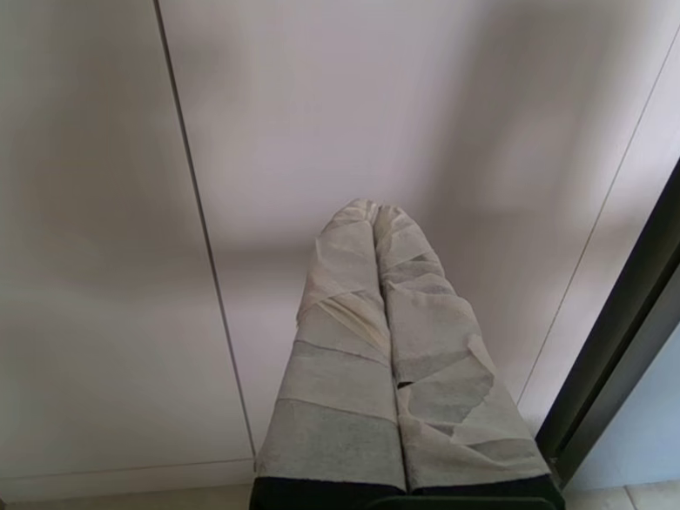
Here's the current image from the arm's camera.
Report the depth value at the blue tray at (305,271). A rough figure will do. I can't see the blue tray here.
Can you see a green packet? Nope.
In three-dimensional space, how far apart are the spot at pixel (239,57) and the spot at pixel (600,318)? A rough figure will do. Approximately 0.69 m.
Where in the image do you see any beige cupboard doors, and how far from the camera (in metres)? (25,151), 0.51 m
